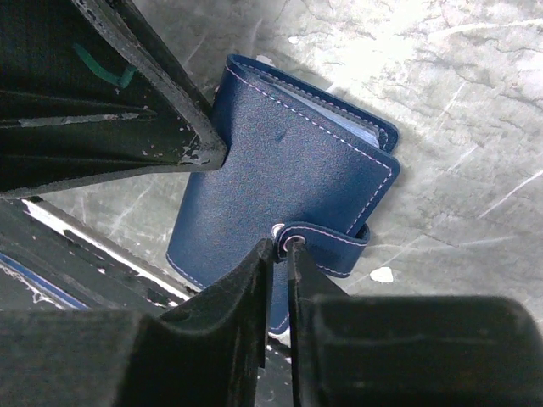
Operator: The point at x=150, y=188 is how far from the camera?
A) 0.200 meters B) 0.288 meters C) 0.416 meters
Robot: A)
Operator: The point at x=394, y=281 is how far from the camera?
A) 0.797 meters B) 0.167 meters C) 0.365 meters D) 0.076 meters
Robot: B)
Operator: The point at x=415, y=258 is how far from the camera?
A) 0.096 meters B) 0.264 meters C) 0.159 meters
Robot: C)
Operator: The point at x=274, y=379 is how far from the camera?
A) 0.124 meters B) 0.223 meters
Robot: B)
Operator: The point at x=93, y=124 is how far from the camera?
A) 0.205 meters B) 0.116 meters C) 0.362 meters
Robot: B)
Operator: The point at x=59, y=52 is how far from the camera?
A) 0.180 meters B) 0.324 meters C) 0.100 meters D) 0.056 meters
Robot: C)
